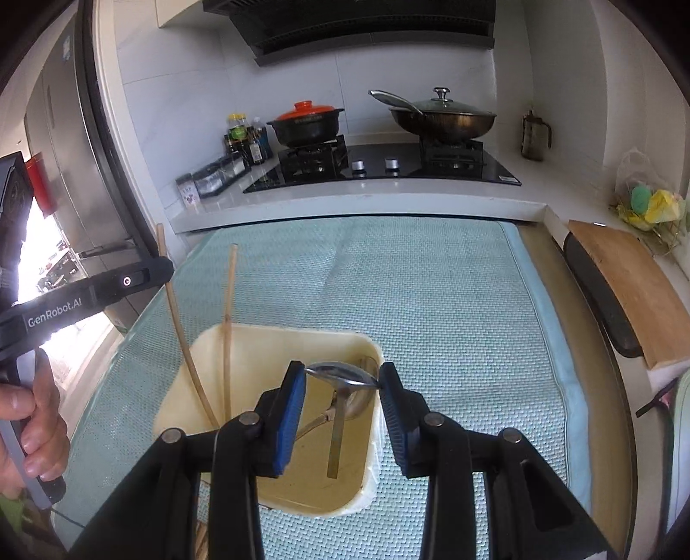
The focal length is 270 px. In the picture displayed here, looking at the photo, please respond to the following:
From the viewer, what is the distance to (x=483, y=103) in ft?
2.285

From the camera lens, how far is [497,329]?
1.019 ft

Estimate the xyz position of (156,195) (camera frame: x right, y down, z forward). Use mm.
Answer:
(-556, -310, 613)

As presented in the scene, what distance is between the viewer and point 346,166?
27.62 inches

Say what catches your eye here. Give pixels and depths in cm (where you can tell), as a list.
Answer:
- metal spoon [341,373]
- bin [280,332]: 20.2 cm

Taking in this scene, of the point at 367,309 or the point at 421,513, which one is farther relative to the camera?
the point at 367,309

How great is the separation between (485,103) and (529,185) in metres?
0.512

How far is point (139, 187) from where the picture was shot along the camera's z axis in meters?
0.549

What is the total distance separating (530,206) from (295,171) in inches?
25.83

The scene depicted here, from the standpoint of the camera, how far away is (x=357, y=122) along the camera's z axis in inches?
35.11

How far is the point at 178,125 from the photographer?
62.8 cm

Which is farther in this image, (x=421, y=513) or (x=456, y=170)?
(x=456, y=170)

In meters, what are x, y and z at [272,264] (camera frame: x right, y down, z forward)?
(-0.130, -0.065, 0.493)

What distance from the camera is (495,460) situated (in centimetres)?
5.9

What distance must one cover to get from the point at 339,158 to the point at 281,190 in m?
0.248

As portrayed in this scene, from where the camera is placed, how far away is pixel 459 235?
467mm

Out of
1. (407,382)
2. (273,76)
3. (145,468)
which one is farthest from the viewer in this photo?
(273,76)

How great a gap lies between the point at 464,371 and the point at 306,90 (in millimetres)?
1104
